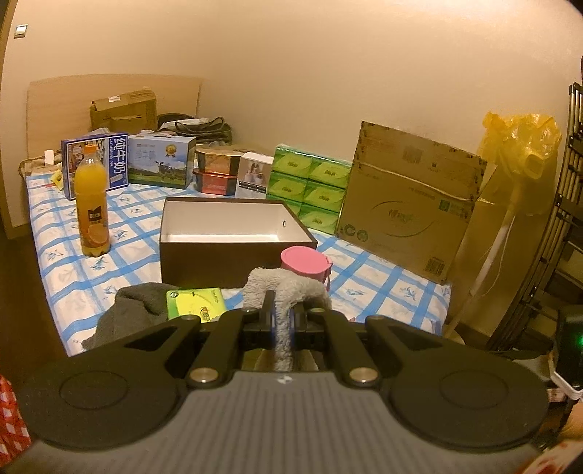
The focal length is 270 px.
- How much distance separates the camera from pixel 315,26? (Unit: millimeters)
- It's roughly 1239 millimeters from the lens.
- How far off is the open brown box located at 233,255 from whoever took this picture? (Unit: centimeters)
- Roughly 54.7 centimeters.
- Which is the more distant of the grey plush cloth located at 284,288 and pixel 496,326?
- Pixel 496,326 is further.
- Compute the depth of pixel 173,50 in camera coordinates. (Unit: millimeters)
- About 1573 millimeters.
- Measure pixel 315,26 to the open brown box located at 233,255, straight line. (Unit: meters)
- About 1.441 meters apart.
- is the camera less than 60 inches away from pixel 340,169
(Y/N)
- Y.
